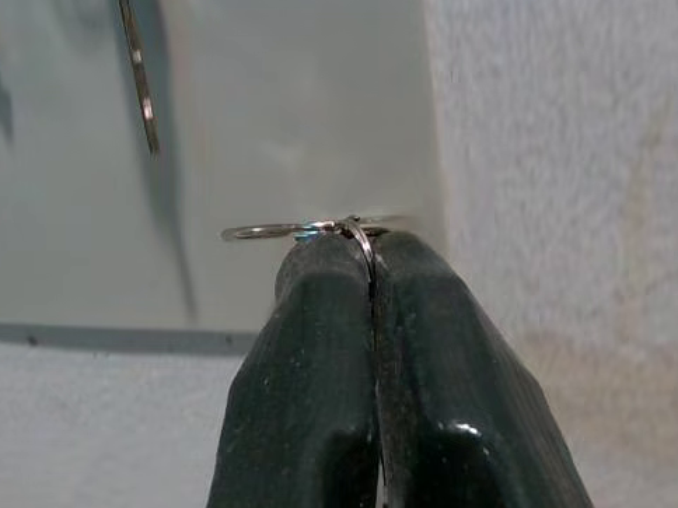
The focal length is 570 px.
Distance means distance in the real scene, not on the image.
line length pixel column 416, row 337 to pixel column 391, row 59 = 79 millimetres
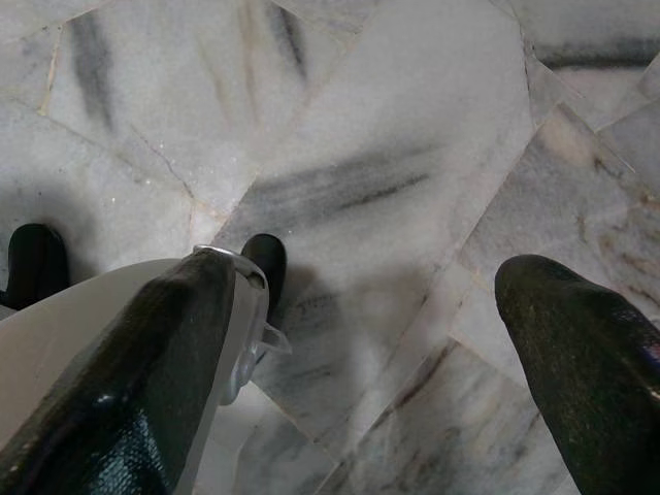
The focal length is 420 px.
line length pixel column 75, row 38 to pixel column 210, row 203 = 307 millimetres
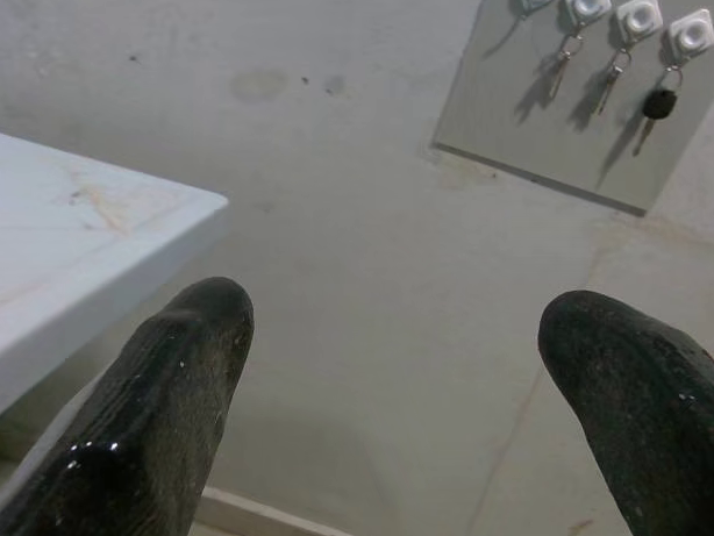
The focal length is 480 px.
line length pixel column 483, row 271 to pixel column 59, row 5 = 697 millimetres
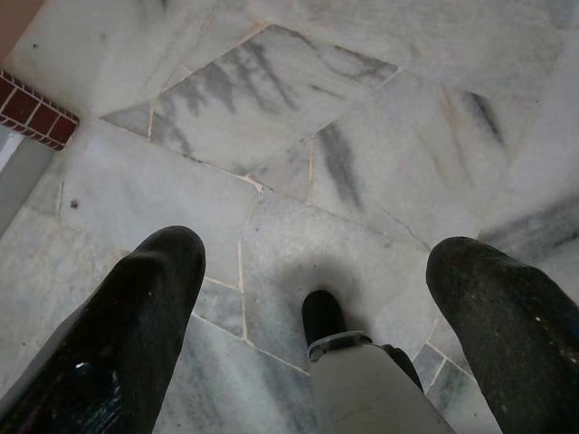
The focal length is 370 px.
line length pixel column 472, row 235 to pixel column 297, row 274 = 326 millimetres
